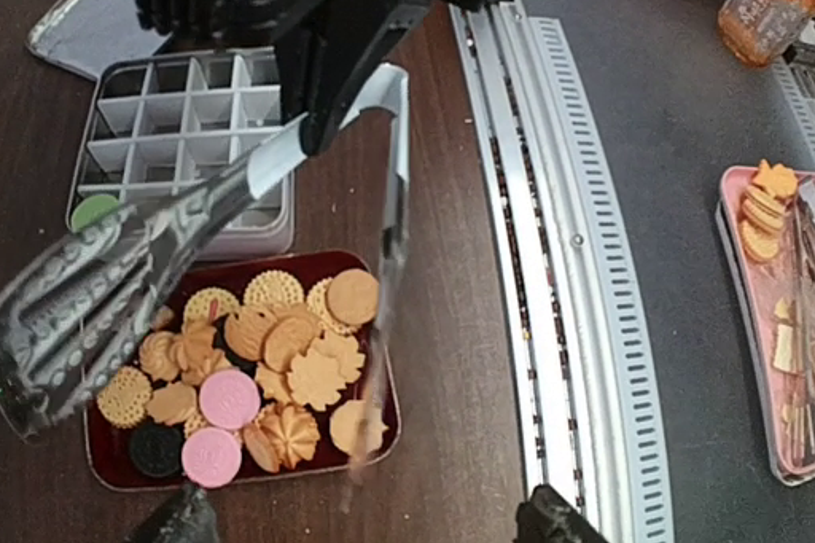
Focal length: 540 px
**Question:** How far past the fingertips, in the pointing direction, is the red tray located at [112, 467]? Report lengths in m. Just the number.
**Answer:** 0.19

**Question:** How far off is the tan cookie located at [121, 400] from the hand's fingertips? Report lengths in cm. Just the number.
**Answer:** 34

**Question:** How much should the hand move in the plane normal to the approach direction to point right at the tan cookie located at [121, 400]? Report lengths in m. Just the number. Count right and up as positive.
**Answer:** -0.19, -0.18

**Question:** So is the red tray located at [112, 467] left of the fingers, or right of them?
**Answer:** left

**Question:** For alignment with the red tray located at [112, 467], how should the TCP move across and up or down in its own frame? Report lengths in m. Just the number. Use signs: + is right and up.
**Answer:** -0.19, -0.22

